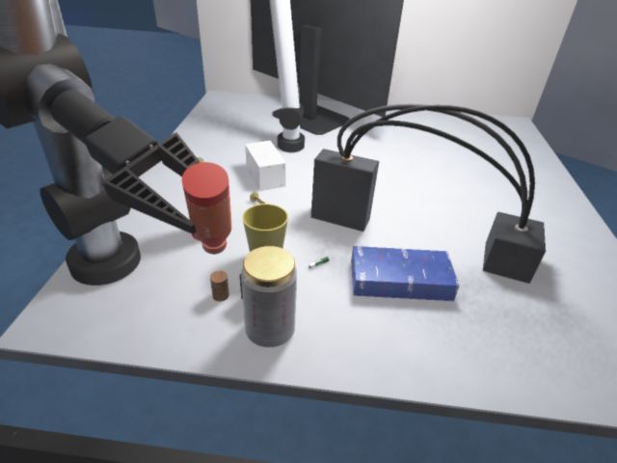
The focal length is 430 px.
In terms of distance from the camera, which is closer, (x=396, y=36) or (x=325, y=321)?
(x=325, y=321)

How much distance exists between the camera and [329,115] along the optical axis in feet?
4.67

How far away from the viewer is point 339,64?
1.24m

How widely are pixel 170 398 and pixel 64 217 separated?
0.96 m

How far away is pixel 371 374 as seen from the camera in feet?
2.19

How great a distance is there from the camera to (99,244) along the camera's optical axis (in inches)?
30.09

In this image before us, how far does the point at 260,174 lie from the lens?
3.384 ft

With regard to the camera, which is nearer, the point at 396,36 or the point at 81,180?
the point at 81,180

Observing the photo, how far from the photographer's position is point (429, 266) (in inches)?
31.83

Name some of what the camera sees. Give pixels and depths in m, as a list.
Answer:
- monitor (333, 54): 1.246 m
- bottle (208, 204): 0.425 m
- box (265, 165): 1.023 m

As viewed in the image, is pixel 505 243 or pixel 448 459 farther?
pixel 448 459

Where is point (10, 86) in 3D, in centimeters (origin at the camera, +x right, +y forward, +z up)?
(-34.8, 50.4, 16.9)

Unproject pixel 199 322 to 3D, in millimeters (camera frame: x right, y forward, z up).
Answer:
(-185, 732, -154)

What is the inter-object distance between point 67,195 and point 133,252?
0.17 meters

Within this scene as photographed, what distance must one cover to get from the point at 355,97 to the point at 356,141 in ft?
1.51

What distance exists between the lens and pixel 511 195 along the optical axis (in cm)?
109.8

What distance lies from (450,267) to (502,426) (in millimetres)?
916

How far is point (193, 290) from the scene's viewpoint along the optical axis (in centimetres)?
78.9
